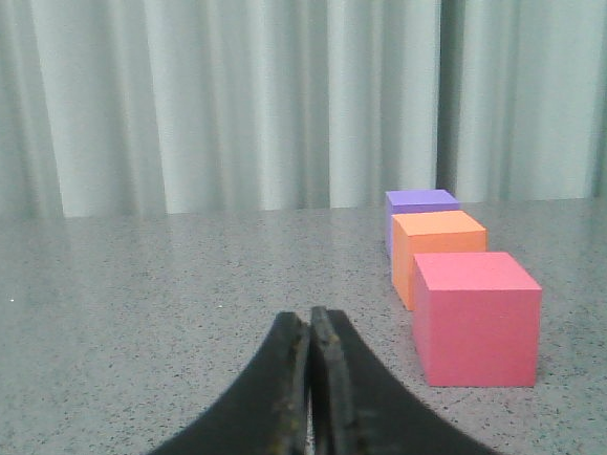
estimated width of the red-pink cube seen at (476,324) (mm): 75
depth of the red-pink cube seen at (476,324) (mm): 286
